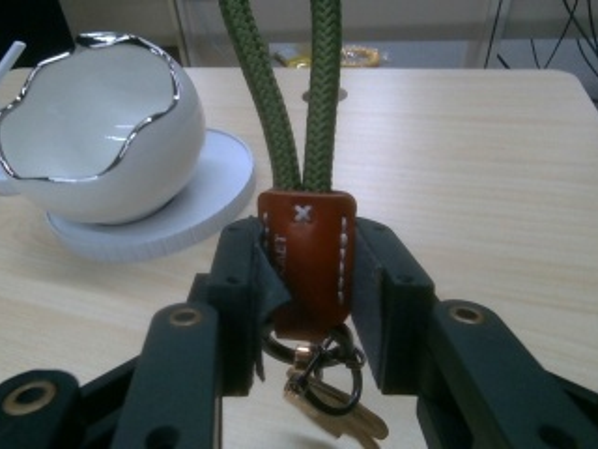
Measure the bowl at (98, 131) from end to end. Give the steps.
True size ≈ 12.3 cm
Edge pixels: (34, 203), (175, 61)
Size in pixels = √((175 − 34)² + (203 − 61)²) = 200 px
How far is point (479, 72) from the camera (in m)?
0.451
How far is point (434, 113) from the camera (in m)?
0.389
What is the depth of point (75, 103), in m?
0.303
